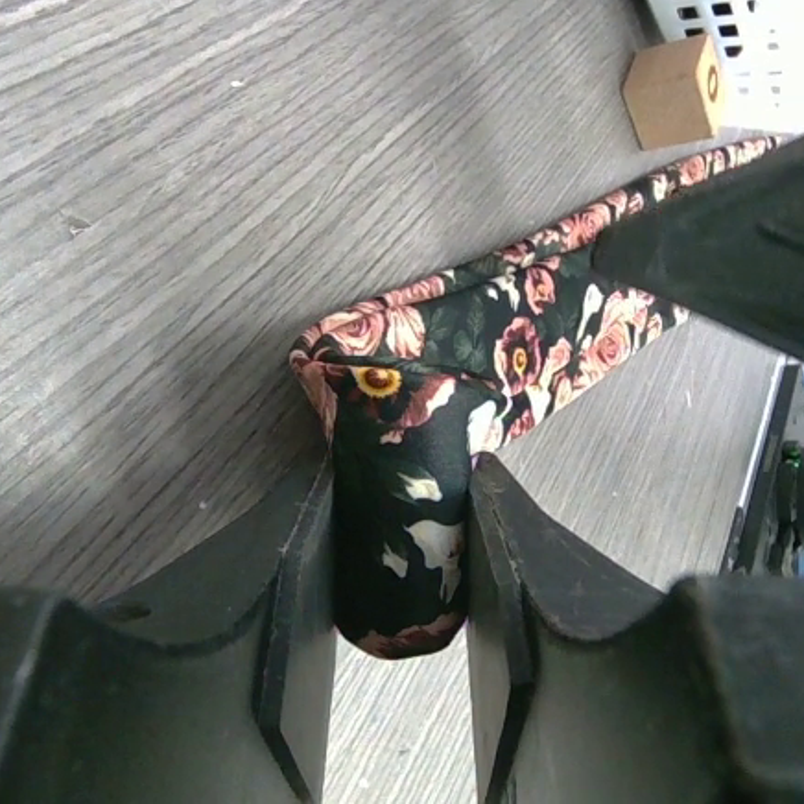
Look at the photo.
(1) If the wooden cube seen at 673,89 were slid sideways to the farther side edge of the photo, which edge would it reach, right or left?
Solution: Left
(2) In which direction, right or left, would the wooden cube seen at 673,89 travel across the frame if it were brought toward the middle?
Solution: Left
